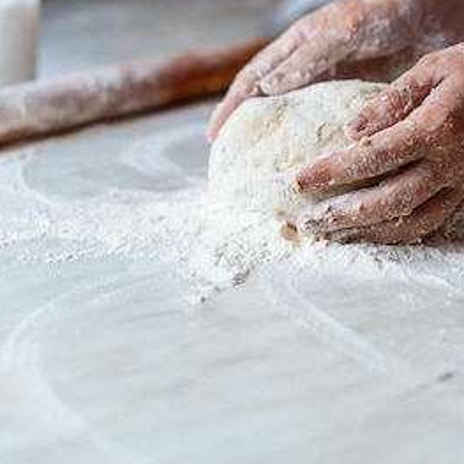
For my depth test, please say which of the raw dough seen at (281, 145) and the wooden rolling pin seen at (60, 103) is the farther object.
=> The wooden rolling pin is the farther one.
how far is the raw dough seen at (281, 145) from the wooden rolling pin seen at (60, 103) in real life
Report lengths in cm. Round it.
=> roughly 27 centimeters
